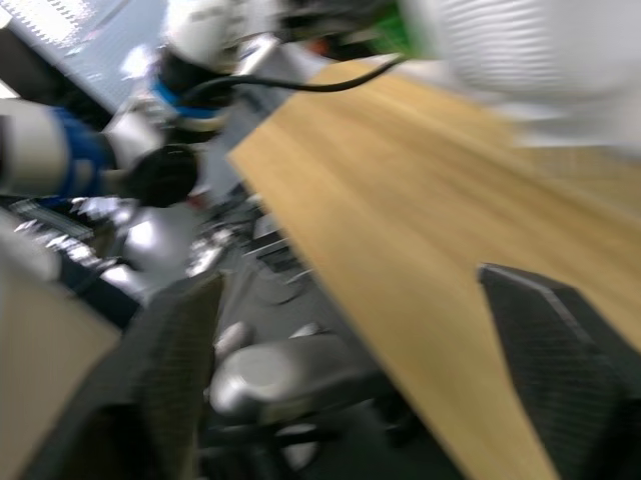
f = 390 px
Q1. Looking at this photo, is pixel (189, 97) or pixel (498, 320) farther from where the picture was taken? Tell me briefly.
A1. Comparing pixel (498, 320) and pixel (189, 97), the more distant object is pixel (189, 97).

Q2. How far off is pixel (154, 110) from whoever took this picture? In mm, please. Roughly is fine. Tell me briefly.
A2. The distance from the camera to pixel (154, 110) is 307 mm.

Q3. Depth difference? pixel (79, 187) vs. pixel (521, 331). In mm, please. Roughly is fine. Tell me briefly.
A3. Measured from the camera, pixel (79, 187) sits behind pixel (521, 331) by 213 mm.

